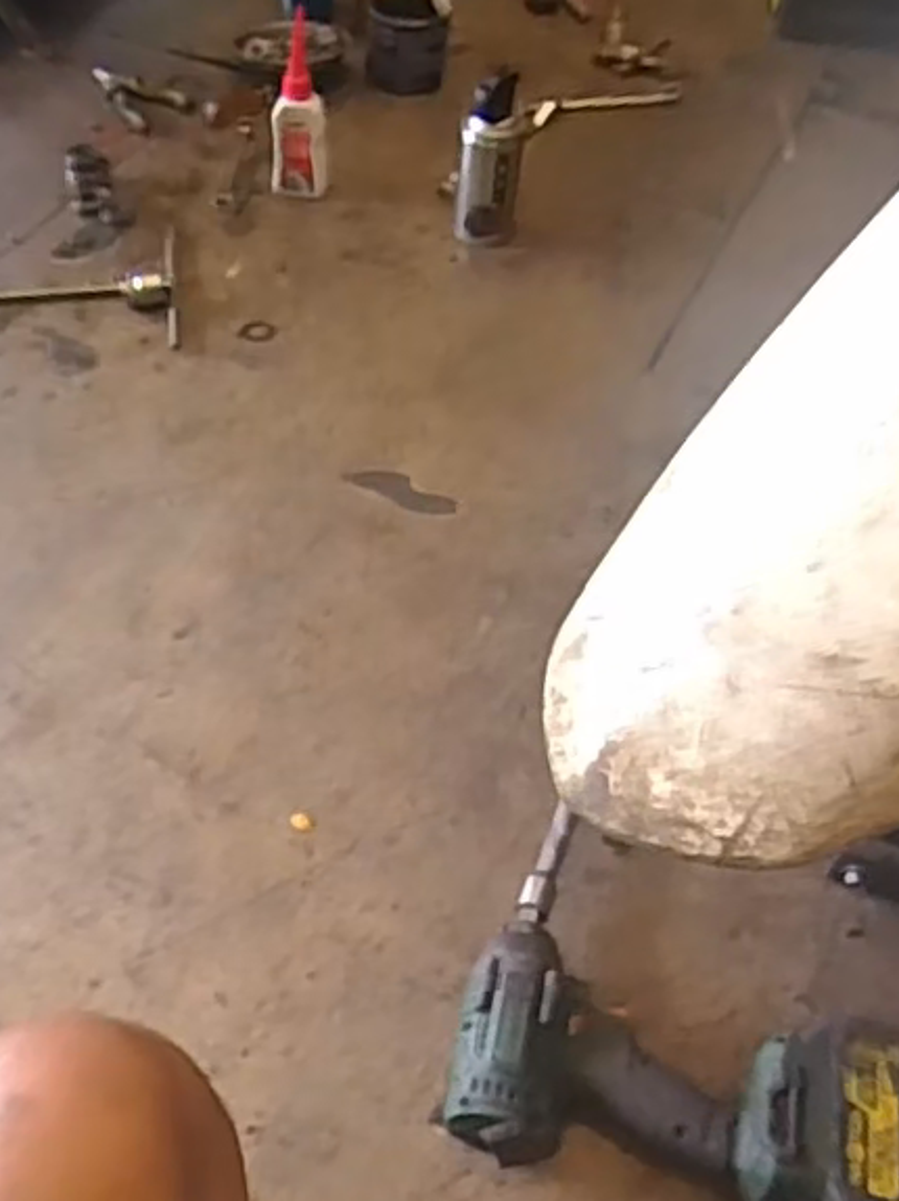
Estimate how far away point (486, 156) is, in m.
1.186
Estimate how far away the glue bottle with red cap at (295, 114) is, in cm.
123.9
